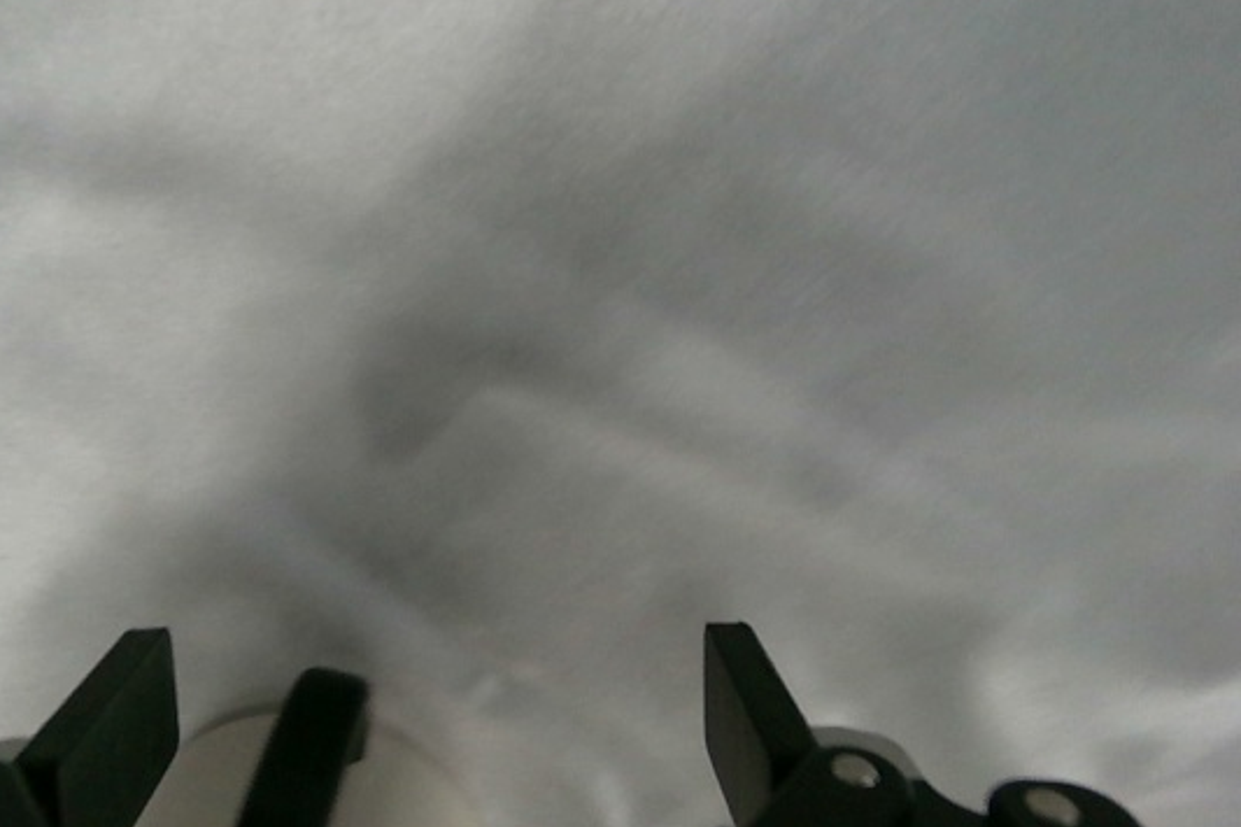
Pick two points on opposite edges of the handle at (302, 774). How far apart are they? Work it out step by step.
Physical span ≈ 2.0 cm
Opposite edges: (262, 758), (339, 790)
Span in the image = √((339 - 262)² + (790 - 758)²) = 83 px
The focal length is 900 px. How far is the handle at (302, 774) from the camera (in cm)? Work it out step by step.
Distance from the camera = focal length · physical span / span in the image = 900 · 2.0 / 83 = 21.7 cm
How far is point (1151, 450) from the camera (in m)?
0.173
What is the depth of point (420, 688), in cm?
21.8
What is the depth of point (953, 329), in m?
0.169
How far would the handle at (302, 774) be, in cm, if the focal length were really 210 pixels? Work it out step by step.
Distance from the camera = focal length · physical span / span in the image = 210 · 2.0 / 83 = 5.1 cm
